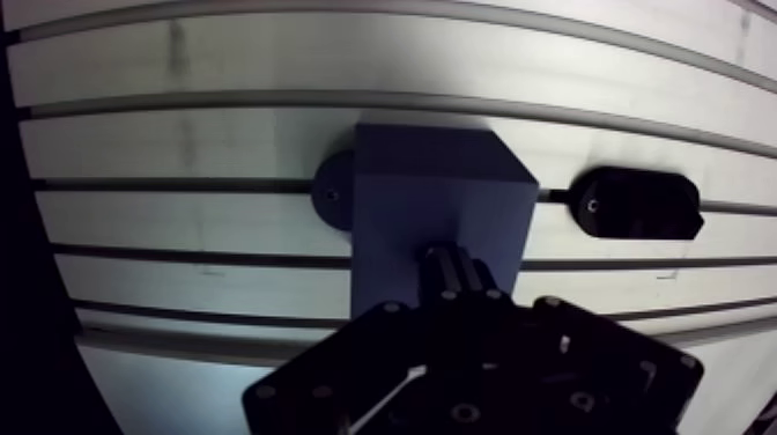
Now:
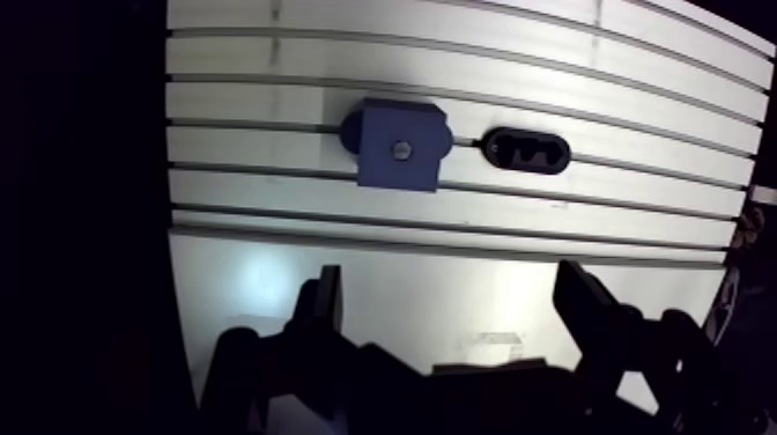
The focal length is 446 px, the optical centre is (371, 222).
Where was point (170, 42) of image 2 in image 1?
[14, 50]
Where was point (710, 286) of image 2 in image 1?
out of view
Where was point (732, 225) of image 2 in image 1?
out of view
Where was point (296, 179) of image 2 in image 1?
[247, 269]
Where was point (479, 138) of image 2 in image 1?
[566, 187]
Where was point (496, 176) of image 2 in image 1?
[585, 246]
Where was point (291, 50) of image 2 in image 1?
[207, 40]
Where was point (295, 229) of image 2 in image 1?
[257, 337]
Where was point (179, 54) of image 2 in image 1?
[30, 71]
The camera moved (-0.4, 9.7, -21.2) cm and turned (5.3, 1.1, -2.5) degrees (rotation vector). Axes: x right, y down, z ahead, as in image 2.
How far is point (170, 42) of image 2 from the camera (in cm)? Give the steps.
In image 1: (14, 50)
Lens distortion: too large to triangulate
Estimated depth: about 41.3 cm
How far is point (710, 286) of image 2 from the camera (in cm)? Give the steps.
In image 1: out of view, so can't triangulate
Estimated depth: about 53.4 cm
